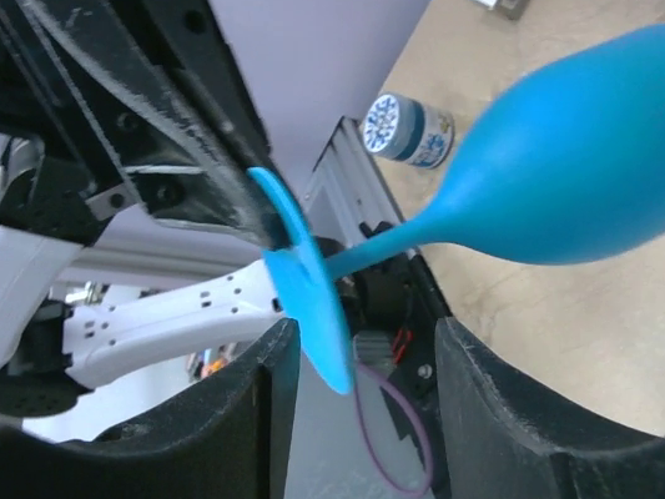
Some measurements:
[INFO] estimated 3D distance, the point at (x=610, y=79) to the point at (x=508, y=164) (centimetres): 4.1
[INFO] distance camera to the point at (x=610, y=79) (centimetres): 16.5
[INFO] sensor-to-point at (x=13, y=399) distance (centimetres): 45.5
